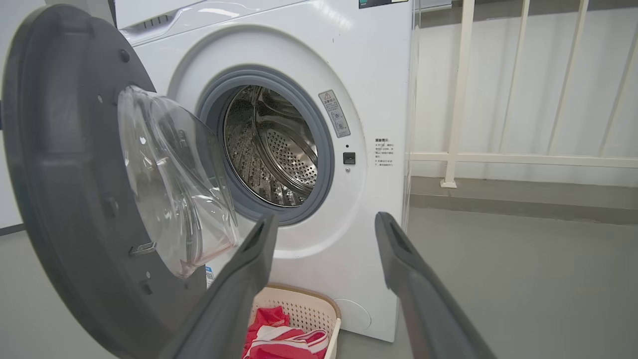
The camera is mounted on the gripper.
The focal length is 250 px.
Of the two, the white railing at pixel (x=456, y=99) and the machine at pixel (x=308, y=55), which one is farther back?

The white railing is deeper.

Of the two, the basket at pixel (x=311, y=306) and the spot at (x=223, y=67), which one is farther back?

The basket at pixel (x=311, y=306) is deeper.

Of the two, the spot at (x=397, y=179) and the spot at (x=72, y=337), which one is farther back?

The spot at (x=72, y=337) is deeper.

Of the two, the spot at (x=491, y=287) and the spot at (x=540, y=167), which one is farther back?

The spot at (x=540, y=167) is deeper.

